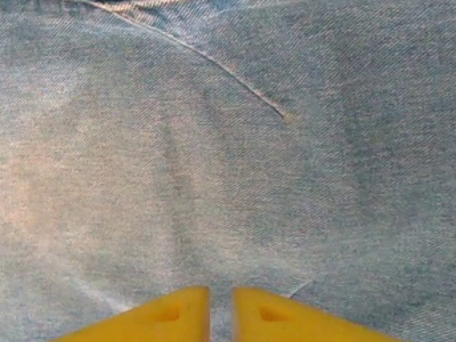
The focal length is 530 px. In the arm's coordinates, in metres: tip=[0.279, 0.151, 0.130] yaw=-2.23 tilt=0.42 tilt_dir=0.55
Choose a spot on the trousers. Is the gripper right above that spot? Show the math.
Trousers: at (326, 56)
Where the gripper would land: (340, 120)
Offset right in the image ≈ -0.006 m
Offset up in the image ≈ 0.024 m
Image right, in the arm's axes = (cos(yaw), sin(yaw)) = (cos(-2.23), sin(-2.23)) = (-0.612, -0.790)
Image up, in the arm's axes = (-sin(yaw), cos(yaw)) = (0.790, -0.612)
Move = offset right * image right + offset up * image up = -0.006 * (-0.612, -0.790) + 0.024 * (0.790, -0.612) = (0.023, -0.010) m
New position = tip + move = (0.279, 0.151) + (0.023, -0.010) = (0.302, 0.141) m
Length of the move = sqrt(0.023^2 + (-0.010)^2) = 0.025 m
Lined up (within 0.02 m)? 0.025 >= 0.02, so no
